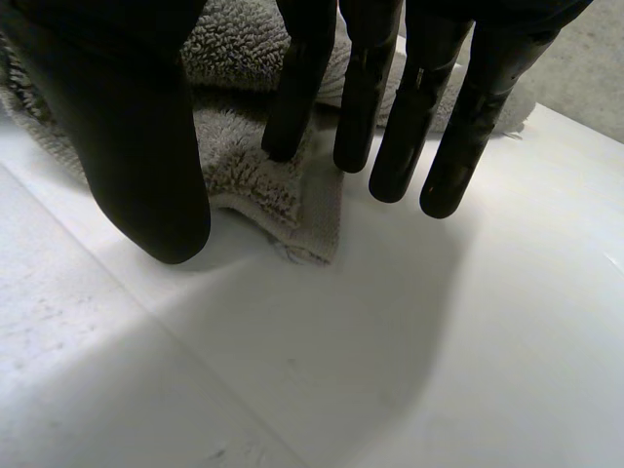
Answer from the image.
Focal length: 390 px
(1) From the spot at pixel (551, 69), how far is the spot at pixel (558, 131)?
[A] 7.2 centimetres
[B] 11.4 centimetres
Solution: [B]
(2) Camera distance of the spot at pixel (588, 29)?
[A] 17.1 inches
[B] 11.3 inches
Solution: [A]
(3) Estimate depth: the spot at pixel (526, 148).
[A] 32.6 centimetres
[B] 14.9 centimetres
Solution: [A]
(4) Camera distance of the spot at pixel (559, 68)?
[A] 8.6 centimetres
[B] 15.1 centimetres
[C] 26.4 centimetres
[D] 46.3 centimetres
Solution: [D]
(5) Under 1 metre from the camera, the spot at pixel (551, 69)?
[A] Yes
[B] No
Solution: [A]
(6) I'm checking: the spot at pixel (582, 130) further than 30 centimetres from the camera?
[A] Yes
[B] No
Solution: [A]
